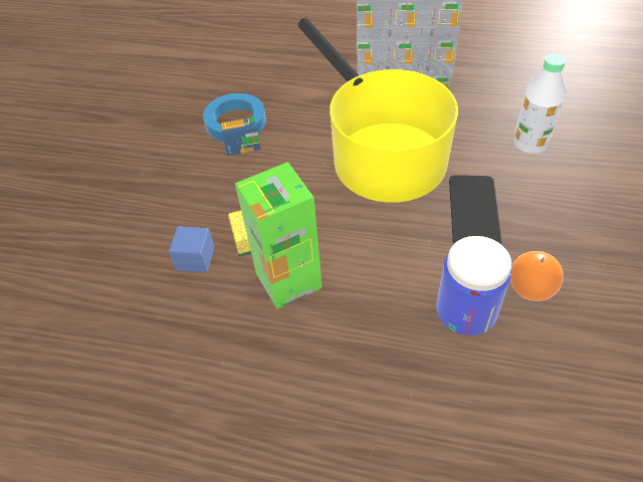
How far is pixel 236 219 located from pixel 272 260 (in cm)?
16.9

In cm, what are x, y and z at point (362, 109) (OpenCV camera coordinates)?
(7.1, -23.0, 103.5)

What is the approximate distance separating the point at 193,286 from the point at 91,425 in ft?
0.76

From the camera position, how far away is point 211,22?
1.32m

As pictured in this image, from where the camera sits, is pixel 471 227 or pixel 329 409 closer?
pixel 329 409

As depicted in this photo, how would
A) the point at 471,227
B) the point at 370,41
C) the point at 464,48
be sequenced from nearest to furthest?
the point at 471,227 → the point at 370,41 → the point at 464,48

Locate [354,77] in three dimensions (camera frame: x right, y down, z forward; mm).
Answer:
(54, -272, 982)

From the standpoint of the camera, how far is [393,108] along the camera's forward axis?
1047 mm

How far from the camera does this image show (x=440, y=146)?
35.10 inches

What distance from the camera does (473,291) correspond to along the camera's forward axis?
718 mm

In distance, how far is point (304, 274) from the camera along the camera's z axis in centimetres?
81.3

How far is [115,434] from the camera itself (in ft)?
2.42

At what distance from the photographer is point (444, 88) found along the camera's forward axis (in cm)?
95.3

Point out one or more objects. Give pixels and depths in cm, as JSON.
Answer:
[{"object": "cube", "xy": [192, 249], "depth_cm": 85.4}, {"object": "box", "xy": [281, 233], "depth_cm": 72.6}, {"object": "jar", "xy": [473, 285], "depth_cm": 70.9}, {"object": "pot", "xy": [388, 125], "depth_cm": 106.9}]

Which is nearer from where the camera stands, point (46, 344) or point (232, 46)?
point (46, 344)

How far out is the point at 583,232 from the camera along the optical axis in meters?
0.90

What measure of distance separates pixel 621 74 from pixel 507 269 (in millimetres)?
649

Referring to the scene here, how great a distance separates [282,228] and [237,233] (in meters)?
0.18
